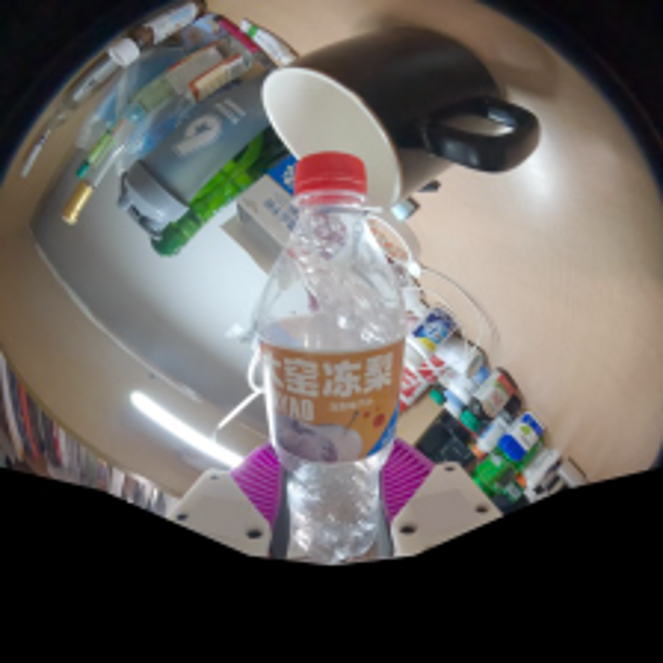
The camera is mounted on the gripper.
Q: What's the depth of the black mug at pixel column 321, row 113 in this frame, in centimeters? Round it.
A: ~9 centimeters.
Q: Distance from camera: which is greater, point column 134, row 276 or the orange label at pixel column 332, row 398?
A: Point column 134, row 276.
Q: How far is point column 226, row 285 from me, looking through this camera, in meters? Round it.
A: ~0.54 meters.
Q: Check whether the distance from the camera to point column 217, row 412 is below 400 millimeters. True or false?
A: False.
